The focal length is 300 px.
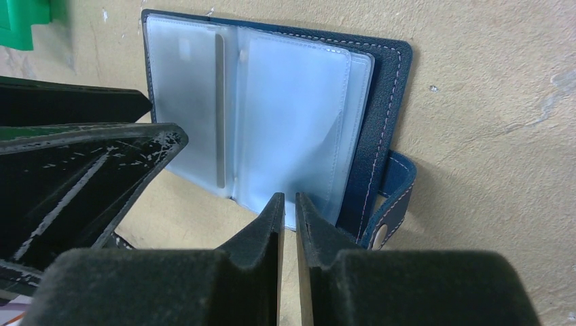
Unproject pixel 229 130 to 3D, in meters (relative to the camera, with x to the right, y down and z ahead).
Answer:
(-0.035, -0.020, 0.160)

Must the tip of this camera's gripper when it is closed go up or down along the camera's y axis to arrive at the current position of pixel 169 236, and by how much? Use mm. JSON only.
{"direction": "down", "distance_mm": 45}

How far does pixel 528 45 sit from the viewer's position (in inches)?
3.47

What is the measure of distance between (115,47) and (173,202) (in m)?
0.12

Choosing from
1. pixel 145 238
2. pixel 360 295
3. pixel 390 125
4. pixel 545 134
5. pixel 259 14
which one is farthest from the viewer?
pixel 145 238

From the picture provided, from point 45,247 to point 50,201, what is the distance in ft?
0.07

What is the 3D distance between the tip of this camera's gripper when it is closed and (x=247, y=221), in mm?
54

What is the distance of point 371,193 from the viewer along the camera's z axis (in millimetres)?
129

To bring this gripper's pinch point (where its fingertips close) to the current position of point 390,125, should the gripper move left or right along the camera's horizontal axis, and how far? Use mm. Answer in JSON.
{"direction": "right", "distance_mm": 40}

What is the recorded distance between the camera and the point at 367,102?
117mm

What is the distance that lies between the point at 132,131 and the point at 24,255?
2.37 inches

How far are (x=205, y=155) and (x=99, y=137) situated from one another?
0.06 meters

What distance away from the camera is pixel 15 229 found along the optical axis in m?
0.11

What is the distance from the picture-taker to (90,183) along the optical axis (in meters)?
0.12

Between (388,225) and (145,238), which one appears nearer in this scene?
(388,225)

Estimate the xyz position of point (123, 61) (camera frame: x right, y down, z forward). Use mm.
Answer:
(-123, -77, 211)

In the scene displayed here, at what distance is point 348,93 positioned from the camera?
11.8 centimetres

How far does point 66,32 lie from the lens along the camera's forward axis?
244mm

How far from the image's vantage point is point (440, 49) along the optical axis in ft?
0.33

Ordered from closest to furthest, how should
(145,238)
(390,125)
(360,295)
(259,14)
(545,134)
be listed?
(360,295) < (545,134) < (390,125) < (259,14) < (145,238)

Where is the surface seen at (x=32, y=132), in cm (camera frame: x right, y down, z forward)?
(-9.2, -1.2, 10.3)

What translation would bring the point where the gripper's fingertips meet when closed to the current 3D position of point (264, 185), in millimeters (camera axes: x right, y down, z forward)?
(-14, -6, 11)

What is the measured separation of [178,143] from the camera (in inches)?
5.66

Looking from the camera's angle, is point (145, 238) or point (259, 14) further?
point (145, 238)

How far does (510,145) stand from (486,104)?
1.6 cm

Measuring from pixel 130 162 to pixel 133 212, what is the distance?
0.18m
